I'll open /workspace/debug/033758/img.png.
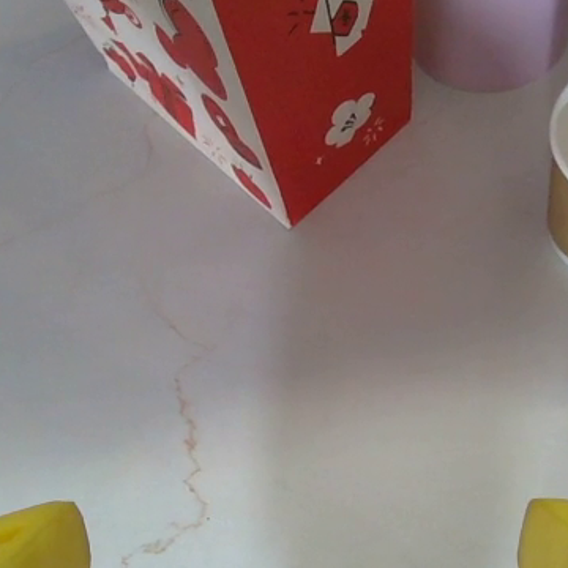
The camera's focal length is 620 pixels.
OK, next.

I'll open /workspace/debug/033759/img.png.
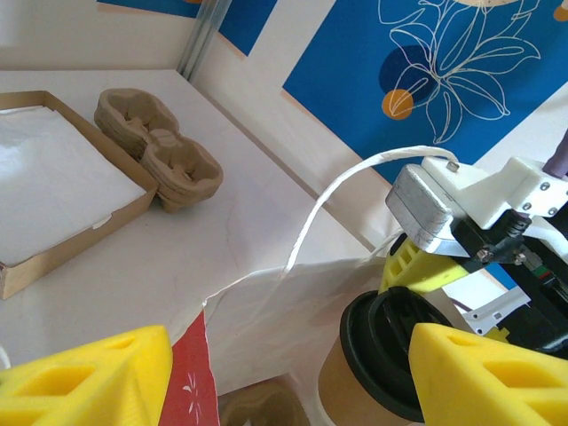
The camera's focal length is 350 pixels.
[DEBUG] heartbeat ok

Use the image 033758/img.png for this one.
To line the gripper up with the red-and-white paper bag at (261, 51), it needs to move 17 mm left.
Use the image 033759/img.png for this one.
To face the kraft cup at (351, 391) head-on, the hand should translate 40 mm right and 127 mm down.
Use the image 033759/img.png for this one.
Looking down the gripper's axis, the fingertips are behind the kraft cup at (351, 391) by 82 mm.
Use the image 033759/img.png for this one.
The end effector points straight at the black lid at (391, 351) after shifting 64 mm right and 99 mm down.
